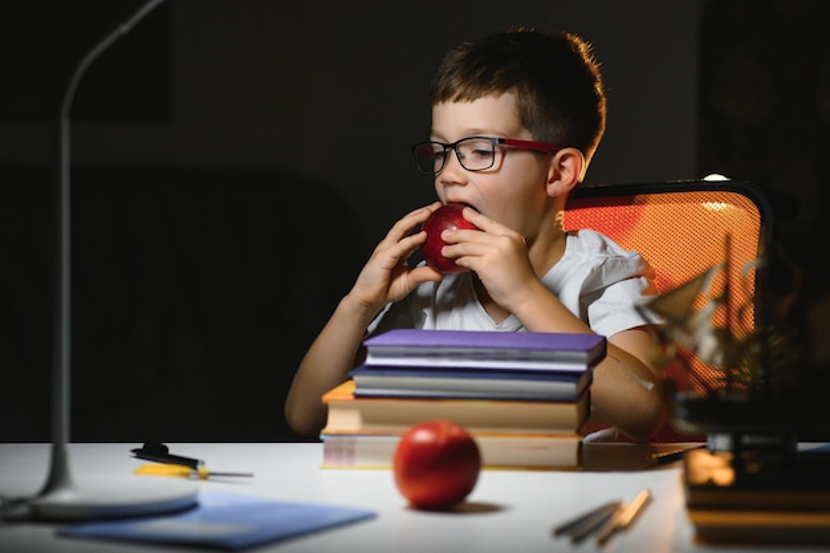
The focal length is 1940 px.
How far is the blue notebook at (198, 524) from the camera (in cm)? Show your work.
Endpoints: (58, 534), (375, 514)
Real span ≈ 28.2 cm
Span in the image = √((375 − 58)² + (534 − 514)²) = 318 px
Distance from the camera = focal length × real span ÷ span in the image = 1940 × 28.2 ÷ 318 = 172.0 cm
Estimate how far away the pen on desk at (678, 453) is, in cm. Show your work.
Endpoints: (651, 459), (706, 448)
Real span ≈ 6.3 cm
Span in the image = √((706 − 651)² + (459 − 448)²) = 56 px
Distance from the camera = focal length × real span ÷ span in the image = 1940 × 6.3 ÷ 56 = 218.2 cm
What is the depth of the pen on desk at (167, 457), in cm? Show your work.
Endpoints: (130, 449), (204, 463)
Real span ≈ 8.1 cm
Span in the image = √((204 − 130)² + (463 − 449)²) = 75 px
Distance from the camera = focal length × real span ÷ span in the image = 1940 × 8.1 ÷ 75 = 209.5 cm
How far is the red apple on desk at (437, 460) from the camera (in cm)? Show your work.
Endpoints: (437, 420), (437, 510)
Real span ≈ 8.5 cm
Span in the image = 510 − 420 = 90 px
Distance from the camera = focal length × real span ÷ span in the image = 1940 × 8.5 ÷ 90 = 183.2 cm
